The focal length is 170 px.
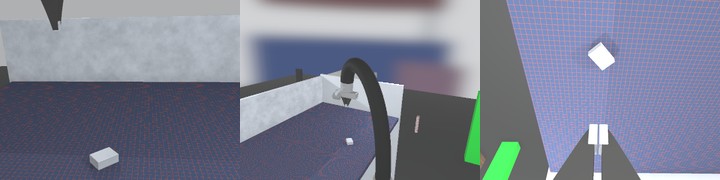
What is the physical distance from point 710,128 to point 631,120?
10.02 inches

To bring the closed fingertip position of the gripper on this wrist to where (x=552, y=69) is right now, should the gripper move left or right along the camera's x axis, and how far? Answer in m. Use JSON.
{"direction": "left", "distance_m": 0.109}

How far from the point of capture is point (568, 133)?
1.744ft

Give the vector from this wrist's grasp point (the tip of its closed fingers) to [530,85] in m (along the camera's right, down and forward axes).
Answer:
(-0.170, -0.039, 0.296)

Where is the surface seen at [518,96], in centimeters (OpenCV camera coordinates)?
(-72.9, 6.2, 152.4)

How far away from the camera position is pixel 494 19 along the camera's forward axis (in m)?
1.12

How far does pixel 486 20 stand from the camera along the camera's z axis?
1126 mm

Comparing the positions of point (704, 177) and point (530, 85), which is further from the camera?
point (704, 177)

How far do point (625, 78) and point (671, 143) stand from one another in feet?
1.04

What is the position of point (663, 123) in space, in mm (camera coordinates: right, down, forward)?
(192, 102, 512)

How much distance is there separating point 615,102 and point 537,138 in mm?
1677

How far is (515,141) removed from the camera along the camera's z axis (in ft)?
6.28

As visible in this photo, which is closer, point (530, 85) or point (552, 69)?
point (552, 69)

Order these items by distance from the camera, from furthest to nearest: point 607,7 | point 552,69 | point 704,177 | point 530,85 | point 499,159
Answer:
point 499,159
point 704,177
point 530,85
point 552,69
point 607,7

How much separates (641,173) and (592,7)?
2.109ft

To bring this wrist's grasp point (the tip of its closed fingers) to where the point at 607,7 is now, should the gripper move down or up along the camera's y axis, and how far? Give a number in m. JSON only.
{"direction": "up", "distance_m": 0.181}

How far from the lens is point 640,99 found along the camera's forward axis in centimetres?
45.1

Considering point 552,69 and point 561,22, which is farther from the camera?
point 552,69

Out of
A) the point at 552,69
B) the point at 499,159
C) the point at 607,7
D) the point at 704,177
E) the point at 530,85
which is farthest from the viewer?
the point at 499,159

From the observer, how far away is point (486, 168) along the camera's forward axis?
225.4cm

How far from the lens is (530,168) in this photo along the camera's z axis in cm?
227.5

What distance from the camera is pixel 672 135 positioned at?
546 mm

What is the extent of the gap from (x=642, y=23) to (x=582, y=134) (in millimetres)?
366

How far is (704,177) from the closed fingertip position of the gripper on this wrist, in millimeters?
776

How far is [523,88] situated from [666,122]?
1.29m

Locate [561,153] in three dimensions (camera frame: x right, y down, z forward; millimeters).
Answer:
(-137, 224, 599)

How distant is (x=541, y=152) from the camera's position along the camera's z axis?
2047mm
